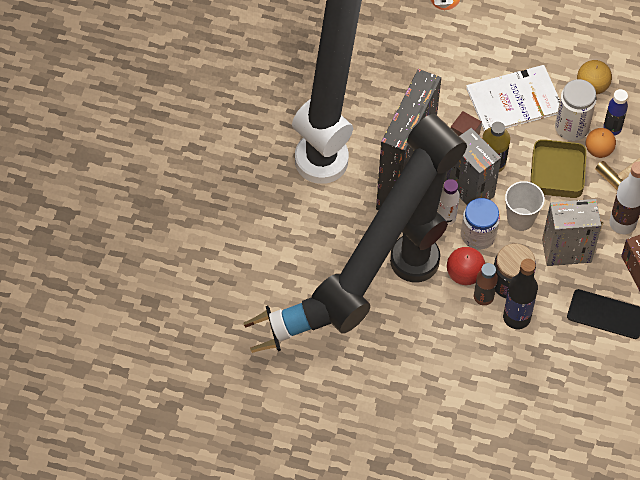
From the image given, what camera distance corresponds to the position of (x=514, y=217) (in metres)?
4.50

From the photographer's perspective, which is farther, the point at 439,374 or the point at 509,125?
the point at 509,125

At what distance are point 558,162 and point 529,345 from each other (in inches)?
18.11

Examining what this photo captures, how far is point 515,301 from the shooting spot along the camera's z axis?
4333 millimetres

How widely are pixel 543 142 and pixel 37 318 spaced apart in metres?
1.18

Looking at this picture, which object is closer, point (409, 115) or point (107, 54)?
point (409, 115)

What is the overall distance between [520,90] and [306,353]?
32.11 inches

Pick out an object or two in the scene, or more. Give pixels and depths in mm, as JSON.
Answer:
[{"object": "bottle", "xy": [521, 296], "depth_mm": 4310}, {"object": "box", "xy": [475, 169], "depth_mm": 4435}]

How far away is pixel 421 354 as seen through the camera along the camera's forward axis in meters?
4.40

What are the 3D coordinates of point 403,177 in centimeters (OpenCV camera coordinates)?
(16.4, -12.3, 410.2)

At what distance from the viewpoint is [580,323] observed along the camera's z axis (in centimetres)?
444.1

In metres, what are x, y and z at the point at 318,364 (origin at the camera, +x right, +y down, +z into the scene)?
(-0.003, 0.261, 4.387)

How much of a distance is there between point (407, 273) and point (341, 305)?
0.41m

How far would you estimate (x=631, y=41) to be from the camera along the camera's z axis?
480.2 centimetres

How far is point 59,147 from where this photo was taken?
4.64 m

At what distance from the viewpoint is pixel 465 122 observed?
462.7 cm

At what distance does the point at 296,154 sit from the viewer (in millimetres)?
4599

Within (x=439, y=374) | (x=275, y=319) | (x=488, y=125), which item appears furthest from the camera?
(x=488, y=125)
